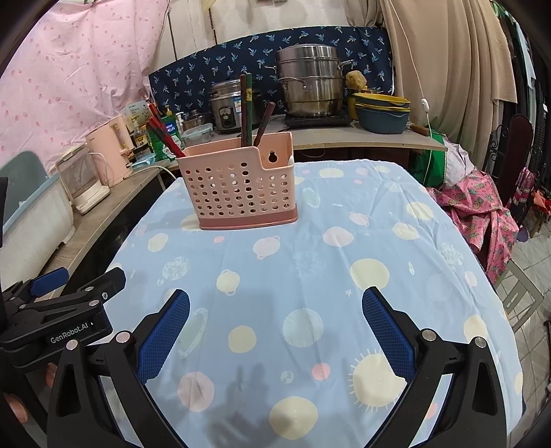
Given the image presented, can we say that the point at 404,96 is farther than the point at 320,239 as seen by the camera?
Yes

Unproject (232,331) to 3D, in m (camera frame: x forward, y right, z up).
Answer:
(0.230, -0.052, -0.118)

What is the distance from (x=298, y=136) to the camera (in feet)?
2.371

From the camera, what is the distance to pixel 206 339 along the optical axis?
0.223 meters

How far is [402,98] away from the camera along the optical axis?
2.110 feet

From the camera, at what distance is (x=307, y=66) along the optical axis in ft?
2.062

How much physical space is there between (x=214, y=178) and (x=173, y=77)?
3.881ft

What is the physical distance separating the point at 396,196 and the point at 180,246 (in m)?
0.439

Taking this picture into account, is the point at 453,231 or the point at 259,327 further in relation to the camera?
the point at 453,231

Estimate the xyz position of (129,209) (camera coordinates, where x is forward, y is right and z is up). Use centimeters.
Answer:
(64.8, -54.4, 8.2)

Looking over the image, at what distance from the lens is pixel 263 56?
86.4 cm

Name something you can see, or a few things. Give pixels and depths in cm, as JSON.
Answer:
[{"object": "red chopsticks", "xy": [162, 132], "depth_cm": 25.7}]

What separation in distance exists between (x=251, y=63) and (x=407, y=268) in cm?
120.8

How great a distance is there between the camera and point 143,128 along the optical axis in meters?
0.910

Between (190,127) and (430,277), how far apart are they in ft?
3.983

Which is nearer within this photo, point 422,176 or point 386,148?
point 386,148

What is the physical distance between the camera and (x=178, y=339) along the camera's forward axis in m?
0.223

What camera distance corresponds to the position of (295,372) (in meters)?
0.185
